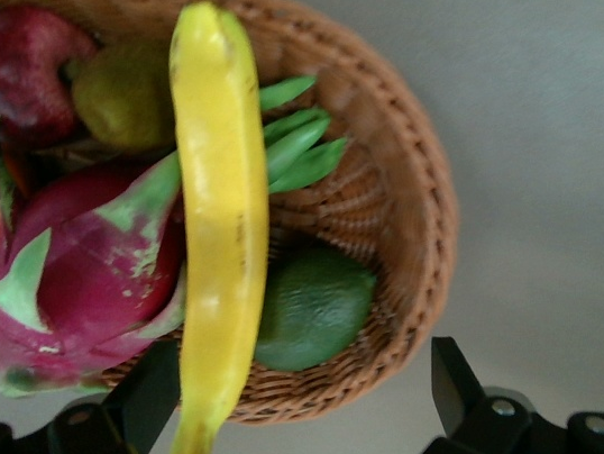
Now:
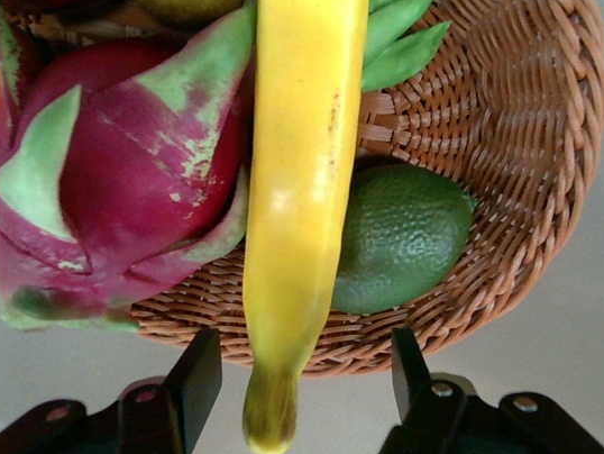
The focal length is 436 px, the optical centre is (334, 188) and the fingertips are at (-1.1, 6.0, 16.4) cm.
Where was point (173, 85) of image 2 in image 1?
[122, 214]
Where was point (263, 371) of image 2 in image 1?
[184, 426]
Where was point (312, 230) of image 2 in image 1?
[228, 317]
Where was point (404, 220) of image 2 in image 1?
[310, 299]
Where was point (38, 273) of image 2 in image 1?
[25, 356]
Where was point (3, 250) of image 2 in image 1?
out of view
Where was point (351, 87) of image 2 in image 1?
[254, 207]
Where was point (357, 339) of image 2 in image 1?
[291, 392]
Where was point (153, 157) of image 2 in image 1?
[109, 266]
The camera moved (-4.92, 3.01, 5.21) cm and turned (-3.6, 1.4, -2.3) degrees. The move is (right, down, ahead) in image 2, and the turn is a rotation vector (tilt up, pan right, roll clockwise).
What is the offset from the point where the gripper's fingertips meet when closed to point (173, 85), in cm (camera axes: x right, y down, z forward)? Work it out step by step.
Same point in image 1: (122, 214)
Lens distortion: small
With the camera's turn undone = (122, 214) rotated by (3.6, -1.4, 2.3) degrees = (109, 178)
Shift in y = 178 − 85 = 93 px
Pixels from centre = 178 − 188 = -10 px
Depth = (focal length × move down − pixels from centre × move ahead) / shift = (436 × 3.01 − (-10) × 5.21) / 93 = (1312.36 − (-52.1)) / 93 = 1364.46 / 93 = 14.7 cm
Right of the camera = (x − centre x) × depth / focal length = (173 − 334) × 14.7 / 436 = -5.4 cm
Down from the camera = (y − centre y) × depth / focal length = (85 − 188) × 14.7 / 436 = -3.5 cm
Offset = (right, down, depth) − fingertips = (-5.4, -3.5, 14.7) − (-1.1, 6.0, 16.4) = (-4.3, -9.5, -1.7) cm
Between the fingers? no
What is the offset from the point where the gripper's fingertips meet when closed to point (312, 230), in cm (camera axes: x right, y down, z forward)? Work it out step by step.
Same point in image 1: (228, 317)
Lens distortion: small
With the camera's turn undone = (228, 317) rotated by (3.6, -1.4, 2.3) degrees = (214, 284)
Shift in x = 214 − 312 = -98 px
Pixels from centre = 214 − 334 = -120 px
Depth = (focal length × move right − pixels from centre × move ahead) / shift = (436 × (-4.92) − (-120) × 5.21) / (-98) = (-2145.12 − (-625.2)) / (-98) = -1519.92 / (-98) = 15.5 cm
Right of the camera = (x − centre x) × depth / focal length = (312 − 334) × 15.5 / 436 = -0.8 cm
Down from the camera = (y − centre y) × depth / focal length = (230 − 188) × 15.5 / 436 = 1.5 cm
Offset = (right, down, depth) − fingertips = (-0.8, 1.5, 15.5) − (-1.1, 6.0, 16.4) = (0.3, -4.5, -0.9) cm
Between the fingers? no
